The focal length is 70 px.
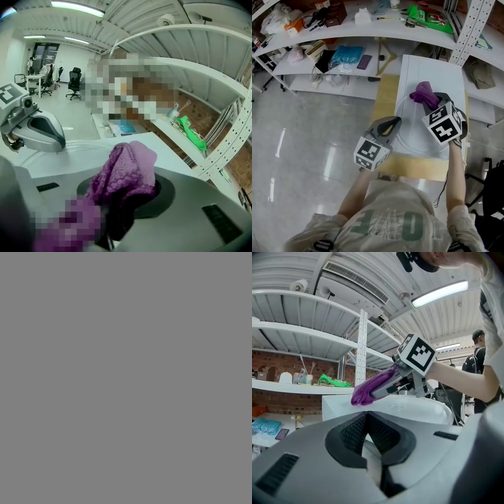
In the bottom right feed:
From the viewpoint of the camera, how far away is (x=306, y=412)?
28.22 inches

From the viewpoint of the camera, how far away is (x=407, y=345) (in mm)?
140

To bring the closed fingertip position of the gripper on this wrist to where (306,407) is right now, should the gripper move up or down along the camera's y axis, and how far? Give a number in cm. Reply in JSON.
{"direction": "down", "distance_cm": 38.4}

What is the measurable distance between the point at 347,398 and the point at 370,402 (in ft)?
0.47

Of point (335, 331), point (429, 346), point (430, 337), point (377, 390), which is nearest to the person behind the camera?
point (429, 346)

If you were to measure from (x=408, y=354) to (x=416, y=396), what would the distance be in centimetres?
12.8

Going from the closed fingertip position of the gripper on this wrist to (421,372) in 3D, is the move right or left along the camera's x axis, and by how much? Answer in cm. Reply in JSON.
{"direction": "right", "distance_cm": 9.8}

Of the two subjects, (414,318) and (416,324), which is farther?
(416,324)

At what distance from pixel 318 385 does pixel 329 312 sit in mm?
841

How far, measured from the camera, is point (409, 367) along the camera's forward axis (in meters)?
0.16

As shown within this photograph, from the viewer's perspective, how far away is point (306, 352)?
0.67 m

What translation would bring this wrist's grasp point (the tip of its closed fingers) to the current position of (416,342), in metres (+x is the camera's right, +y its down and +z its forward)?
(0.085, -0.119, 0.021)

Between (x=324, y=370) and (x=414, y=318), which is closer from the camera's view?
(x=324, y=370)

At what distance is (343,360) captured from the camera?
3.656ft

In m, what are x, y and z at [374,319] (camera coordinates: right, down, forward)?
(-0.052, -1.497, 1.613)

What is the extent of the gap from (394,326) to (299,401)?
2966 millimetres

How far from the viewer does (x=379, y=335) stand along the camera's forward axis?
1.12 metres

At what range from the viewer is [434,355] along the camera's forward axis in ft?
0.45

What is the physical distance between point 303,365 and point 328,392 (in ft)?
2.58

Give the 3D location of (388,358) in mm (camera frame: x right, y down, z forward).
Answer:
(151, -277, 1021)

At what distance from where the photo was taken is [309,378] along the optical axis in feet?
1.81

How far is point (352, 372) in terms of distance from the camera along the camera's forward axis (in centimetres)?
132.0

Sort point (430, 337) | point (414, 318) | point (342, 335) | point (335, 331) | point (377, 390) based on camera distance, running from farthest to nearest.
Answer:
point (430, 337), point (414, 318), point (342, 335), point (335, 331), point (377, 390)

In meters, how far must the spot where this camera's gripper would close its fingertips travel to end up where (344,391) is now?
0.51

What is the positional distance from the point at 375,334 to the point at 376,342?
232 mm

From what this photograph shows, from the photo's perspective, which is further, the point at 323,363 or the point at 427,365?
the point at 323,363

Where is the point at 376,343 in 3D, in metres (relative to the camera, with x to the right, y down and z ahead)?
(-0.022, -0.677, 1.392)
